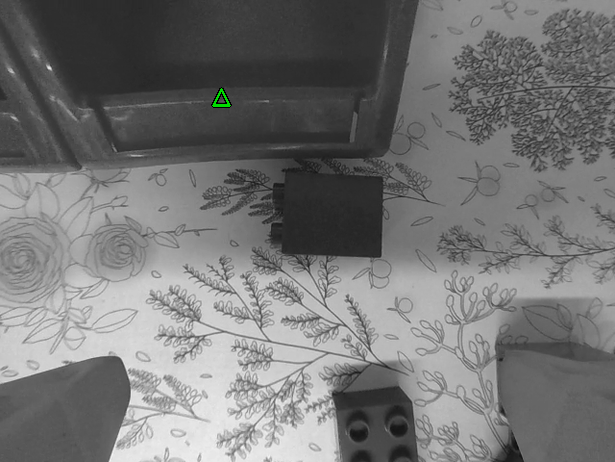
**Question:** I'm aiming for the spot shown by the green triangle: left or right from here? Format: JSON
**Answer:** {"result": "left"}

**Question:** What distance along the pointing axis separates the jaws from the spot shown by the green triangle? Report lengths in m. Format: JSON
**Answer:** {"result_m": 0.070}

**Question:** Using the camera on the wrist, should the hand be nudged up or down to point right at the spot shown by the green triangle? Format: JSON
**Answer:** {"result": "up"}

